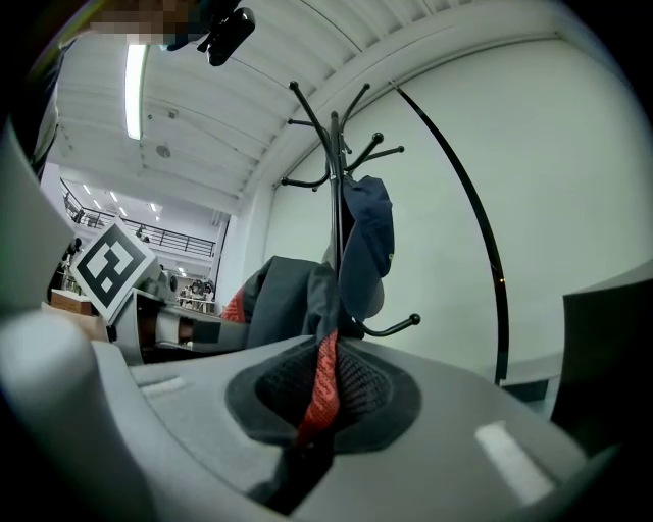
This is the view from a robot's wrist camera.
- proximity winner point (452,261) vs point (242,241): point (452,261)
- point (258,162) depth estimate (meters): 1.867
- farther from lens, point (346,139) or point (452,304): point (346,139)
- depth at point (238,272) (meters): 1.572
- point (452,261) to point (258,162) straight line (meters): 2.434
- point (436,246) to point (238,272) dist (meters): 1.774
